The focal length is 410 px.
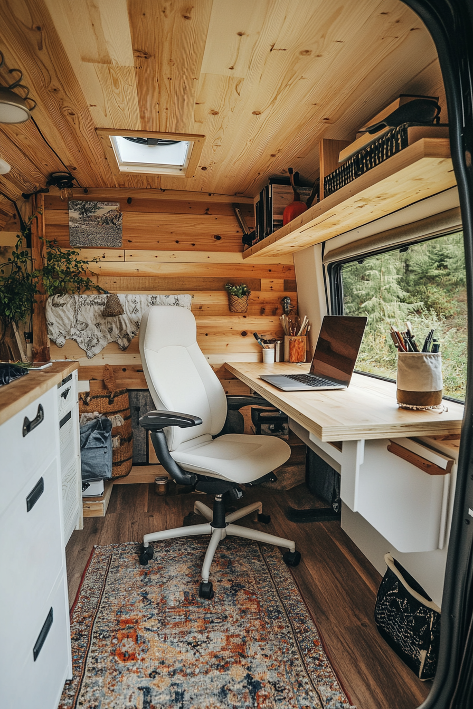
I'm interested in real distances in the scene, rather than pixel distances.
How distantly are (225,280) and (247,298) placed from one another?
0.23m

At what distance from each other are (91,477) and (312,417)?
5.41ft

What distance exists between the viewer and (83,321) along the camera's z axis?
9.42ft

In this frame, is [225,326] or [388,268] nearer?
[388,268]

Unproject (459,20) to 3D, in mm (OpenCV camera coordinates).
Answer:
(532, -798, 975)

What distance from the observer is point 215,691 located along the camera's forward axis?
1.32 m

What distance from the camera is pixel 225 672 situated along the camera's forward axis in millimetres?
1387

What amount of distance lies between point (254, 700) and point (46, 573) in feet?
2.52

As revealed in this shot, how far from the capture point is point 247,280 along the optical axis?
3.14 m

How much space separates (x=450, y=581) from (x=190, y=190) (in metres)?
2.77

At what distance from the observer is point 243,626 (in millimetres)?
1589

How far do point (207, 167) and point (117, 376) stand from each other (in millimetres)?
1561

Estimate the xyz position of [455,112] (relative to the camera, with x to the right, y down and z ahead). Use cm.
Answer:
(55, -60, 102)

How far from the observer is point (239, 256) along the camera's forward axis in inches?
123

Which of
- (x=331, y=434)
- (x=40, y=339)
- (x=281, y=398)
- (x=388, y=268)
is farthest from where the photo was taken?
(x=40, y=339)

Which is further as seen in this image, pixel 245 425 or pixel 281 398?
pixel 245 425

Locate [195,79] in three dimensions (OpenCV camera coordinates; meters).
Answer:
(-0.16, -1.07, 1.58)

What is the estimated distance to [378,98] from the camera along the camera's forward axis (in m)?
1.67

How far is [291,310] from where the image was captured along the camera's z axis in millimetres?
3213

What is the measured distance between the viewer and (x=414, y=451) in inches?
54.1

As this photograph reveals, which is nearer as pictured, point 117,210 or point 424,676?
point 424,676

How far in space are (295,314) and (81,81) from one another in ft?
6.88

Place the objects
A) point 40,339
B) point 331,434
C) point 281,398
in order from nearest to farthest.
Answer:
point 331,434, point 281,398, point 40,339
